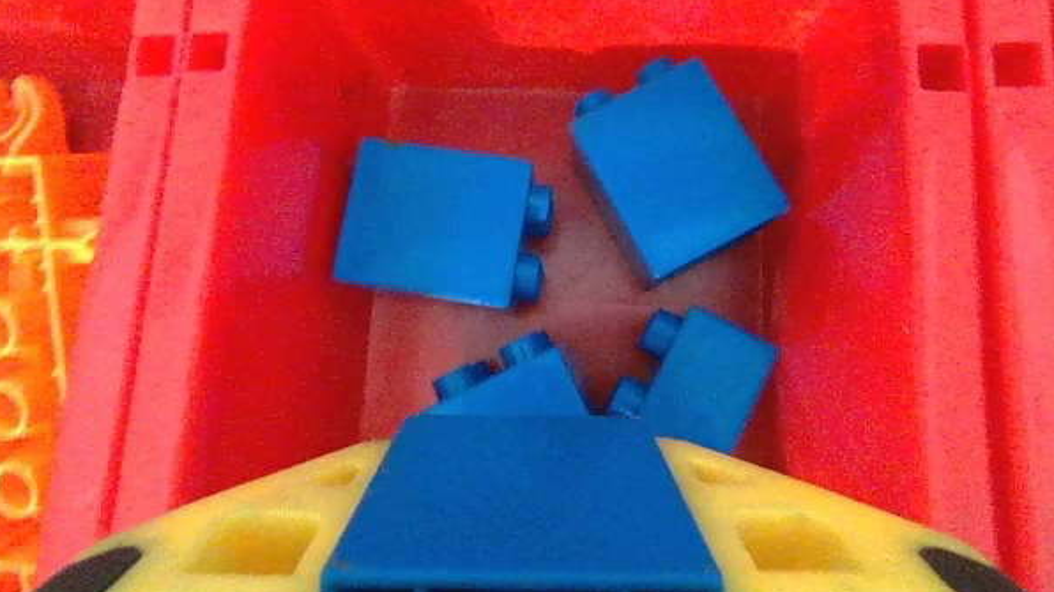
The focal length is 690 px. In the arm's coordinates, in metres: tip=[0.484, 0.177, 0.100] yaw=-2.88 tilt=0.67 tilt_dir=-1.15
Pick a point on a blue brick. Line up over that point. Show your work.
Blue brick: at (496, 531)
Spot straight below the gripper: (528, 475)
Offset right in the picture: about 0.001 m
Offset up in the picture: about 0.001 m
Picture right, in the arm's axes = (cos(yaw), sin(yaw)) = (cos(-2.88), sin(-2.88)) = (-0.966, -0.259)
Picture up, in the arm's axes = (-sin(yaw), cos(yaw)) = (0.259, -0.966)
Move = offset right * picture right + offset up * picture up = 0.001 * (-0.966, -0.259) + 0.001 * (0.259, -0.966) = (-0.001, -0.001) m
New position = tip + move = (0.484, 0.177) + (-0.001, -0.001) = (0.483, 0.176) m
Distance to move = sqrt((-0.001)^2 + (-0.001)^2) = 0.001 m
Already lined up (within 0.02 m)? 0.001 < 0.02, so yes
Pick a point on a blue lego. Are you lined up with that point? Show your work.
Blue lego: at (681, 181)
Spot straight below the gripper: (528, 475)
Offset right in the picture: about 0.026 m
Offset up in the picture: about 0.052 m
Picture right, in the arm's axes = (cos(yaw), sin(yaw)) = (cos(-2.88), sin(-2.88)) = (-0.966, -0.259)
Picture up, in the arm's axes = (-sin(yaw), cos(yaw)) = (0.259, -0.966)
Move = offset right * picture right + offset up * picture up = 0.026 * (-0.966, -0.259) + 0.052 * (0.259, -0.966) = (-0.012, -0.057) m
New position = tip + move = (0.484, 0.177) + (-0.012, -0.057) = (0.472, 0.120) m
Distance to move = sqrt((-0.012)^2 + (-0.057)^2) = 0.058 m
Lined up (within 0.02 m)? 0.058 >= 0.02, so no
